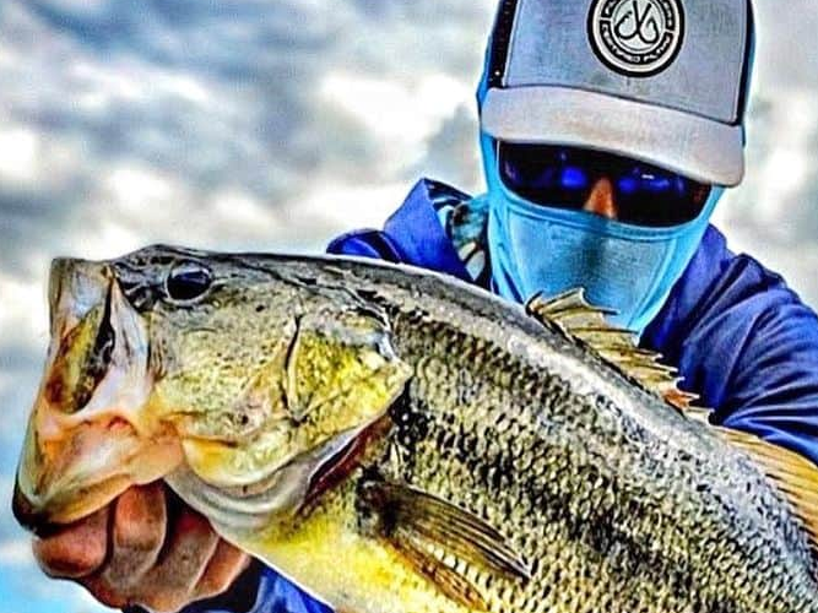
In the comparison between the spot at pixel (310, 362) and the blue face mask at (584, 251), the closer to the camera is the spot at pixel (310, 362).
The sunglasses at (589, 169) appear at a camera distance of 1.92m.
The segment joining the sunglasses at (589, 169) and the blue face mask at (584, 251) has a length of 0.06m.
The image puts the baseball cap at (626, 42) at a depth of 1.90m.
